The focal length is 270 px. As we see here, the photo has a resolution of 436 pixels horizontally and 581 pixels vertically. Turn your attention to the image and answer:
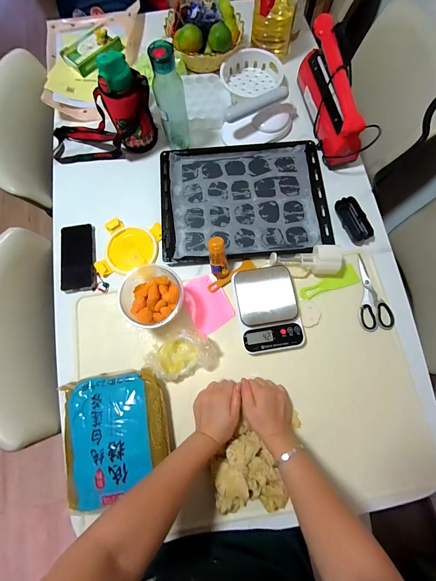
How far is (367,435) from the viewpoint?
0.541 metres

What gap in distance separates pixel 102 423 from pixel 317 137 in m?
0.815

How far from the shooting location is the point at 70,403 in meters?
0.523

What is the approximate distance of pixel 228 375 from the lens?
1.901ft

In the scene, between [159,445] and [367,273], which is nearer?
[159,445]

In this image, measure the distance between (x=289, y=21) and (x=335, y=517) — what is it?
1.059m

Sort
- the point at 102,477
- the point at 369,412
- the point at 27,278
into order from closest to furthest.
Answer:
the point at 102,477 < the point at 369,412 < the point at 27,278

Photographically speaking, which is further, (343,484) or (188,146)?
(188,146)

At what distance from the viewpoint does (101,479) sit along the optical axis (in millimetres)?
481

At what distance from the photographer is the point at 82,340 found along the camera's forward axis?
1.966 feet

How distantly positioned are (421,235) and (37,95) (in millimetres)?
1059

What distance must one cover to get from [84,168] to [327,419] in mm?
828

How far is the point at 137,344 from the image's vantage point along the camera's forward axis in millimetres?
599

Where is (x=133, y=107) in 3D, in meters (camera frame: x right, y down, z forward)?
(-0.186, -0.403, 0.601)

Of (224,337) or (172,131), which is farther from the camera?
(172,131)

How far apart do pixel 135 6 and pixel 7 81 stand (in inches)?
17.73

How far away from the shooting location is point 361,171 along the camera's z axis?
68.9cm

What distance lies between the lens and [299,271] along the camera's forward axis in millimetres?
617

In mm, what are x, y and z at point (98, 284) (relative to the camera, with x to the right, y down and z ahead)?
(-273, -14, 626)

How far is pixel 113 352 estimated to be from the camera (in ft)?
1.954

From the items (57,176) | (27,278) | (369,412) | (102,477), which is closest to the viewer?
(102,477)

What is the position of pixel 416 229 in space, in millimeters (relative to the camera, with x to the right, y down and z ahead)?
(534, -165, 735)

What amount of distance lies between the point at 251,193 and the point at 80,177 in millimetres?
445
